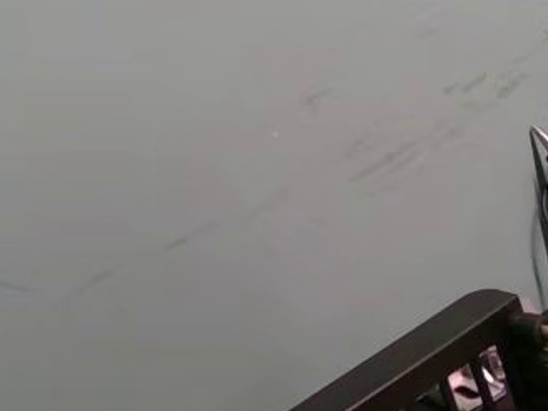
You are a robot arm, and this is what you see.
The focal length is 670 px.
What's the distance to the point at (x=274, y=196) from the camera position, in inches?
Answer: 17.3 inches
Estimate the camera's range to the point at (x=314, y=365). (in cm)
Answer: 47.2 centimeters
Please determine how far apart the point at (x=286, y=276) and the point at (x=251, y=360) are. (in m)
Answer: 0.062 meters
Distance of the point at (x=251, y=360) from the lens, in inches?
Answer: 17.7 inches
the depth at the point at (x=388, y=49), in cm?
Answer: 45.9 centimeters
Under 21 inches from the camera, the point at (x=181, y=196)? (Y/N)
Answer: Y
